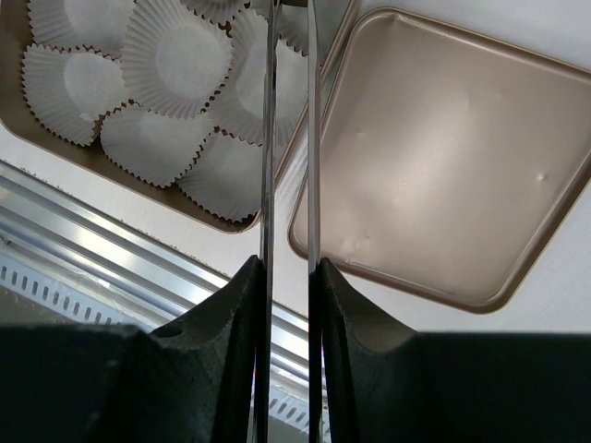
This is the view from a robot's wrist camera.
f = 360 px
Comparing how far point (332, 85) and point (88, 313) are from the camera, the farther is point (88, 313).
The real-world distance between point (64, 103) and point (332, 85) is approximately 195 millimeters.
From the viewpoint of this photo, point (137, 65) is 234 millimeters away.
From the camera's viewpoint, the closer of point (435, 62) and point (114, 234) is point (435, 62).
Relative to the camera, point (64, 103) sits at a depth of 261 millimeters.
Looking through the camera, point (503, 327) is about 303 millimeters away.
